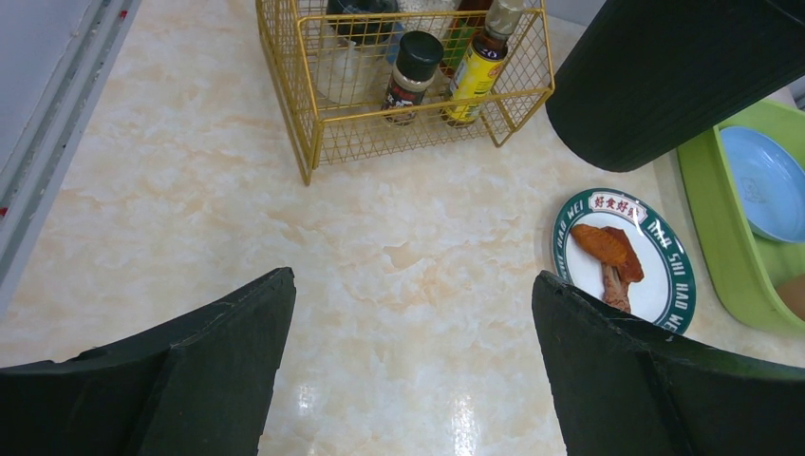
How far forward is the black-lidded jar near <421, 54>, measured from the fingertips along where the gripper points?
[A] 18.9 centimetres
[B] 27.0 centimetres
B
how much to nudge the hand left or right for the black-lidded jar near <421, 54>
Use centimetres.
Right 1.0 centimetres
